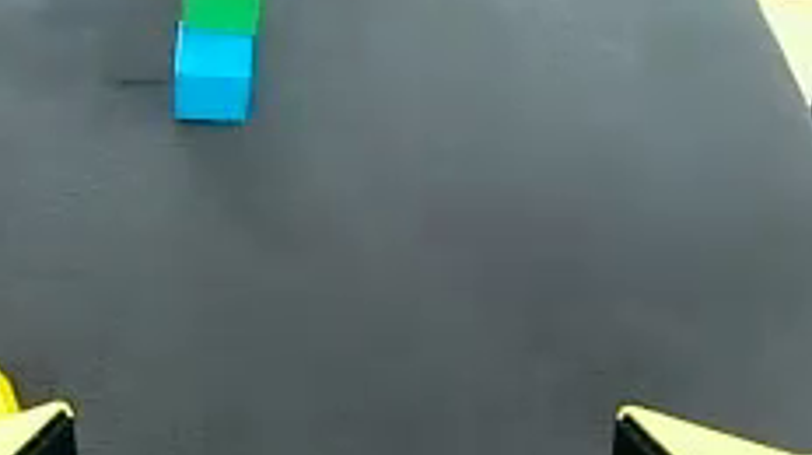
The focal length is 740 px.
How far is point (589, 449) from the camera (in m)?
0.253
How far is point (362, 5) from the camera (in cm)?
36.4
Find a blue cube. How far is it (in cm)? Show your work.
Position in the image: (211, 61)
Edges: (210, 119), (215, 31)
Apparent span = sqrt((215 - 210)**2 + (119 - 31)**2) = 88 px
Physical span ~ 3.6 cm
Distance = focal length * physical span / apparent span = 740 * 3.6 / 88 = 30.3 cm
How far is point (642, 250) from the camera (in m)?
0.309
